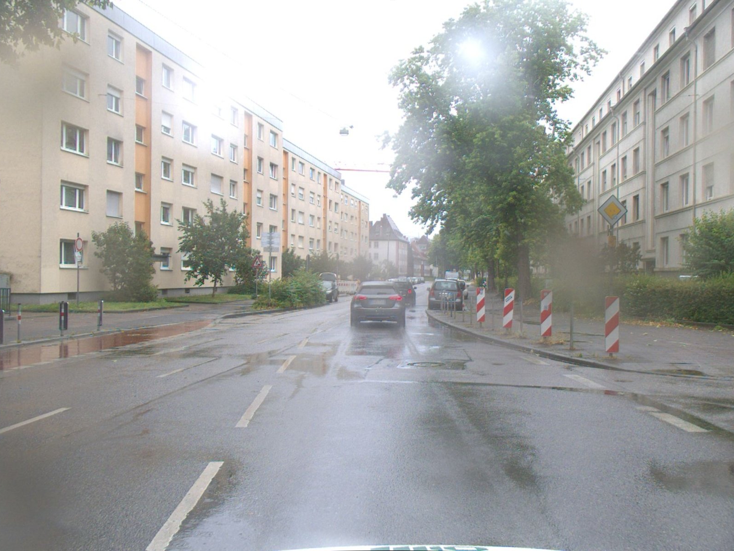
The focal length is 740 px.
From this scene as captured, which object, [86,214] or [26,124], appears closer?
[26,124]

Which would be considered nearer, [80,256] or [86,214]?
[80,256]

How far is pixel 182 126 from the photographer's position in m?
50.5

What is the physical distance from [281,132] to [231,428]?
6680 cm

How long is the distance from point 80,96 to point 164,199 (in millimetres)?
9987

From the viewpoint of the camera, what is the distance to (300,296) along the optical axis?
44.0 metres

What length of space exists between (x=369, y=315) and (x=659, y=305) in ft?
29.5

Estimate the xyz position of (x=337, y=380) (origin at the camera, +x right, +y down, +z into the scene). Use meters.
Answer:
(-0.42, 1.46, 10.84)

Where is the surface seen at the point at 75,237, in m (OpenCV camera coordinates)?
(-14.70, -1.81, 37.79)

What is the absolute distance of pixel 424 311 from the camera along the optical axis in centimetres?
2289

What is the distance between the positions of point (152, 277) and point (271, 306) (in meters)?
6.42

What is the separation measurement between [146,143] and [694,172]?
31.5 meters

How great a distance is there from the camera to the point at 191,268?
52175 millimetres

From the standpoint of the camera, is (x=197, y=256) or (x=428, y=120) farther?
(x=197, y=256)

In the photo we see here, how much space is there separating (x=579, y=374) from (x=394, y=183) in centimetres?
2997

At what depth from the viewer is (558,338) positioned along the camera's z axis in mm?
16608

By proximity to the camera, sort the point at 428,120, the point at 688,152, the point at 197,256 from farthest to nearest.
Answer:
the point at 197,256, the point at 428,120, the point at 688,152

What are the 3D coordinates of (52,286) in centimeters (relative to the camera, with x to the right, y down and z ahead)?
(-1504, 49, 3594)

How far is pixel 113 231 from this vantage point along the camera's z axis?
39701mm

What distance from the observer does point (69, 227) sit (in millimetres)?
37301

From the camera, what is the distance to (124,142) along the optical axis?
139 ft

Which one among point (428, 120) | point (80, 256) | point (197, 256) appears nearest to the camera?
point (80, 256)

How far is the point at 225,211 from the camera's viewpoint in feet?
157
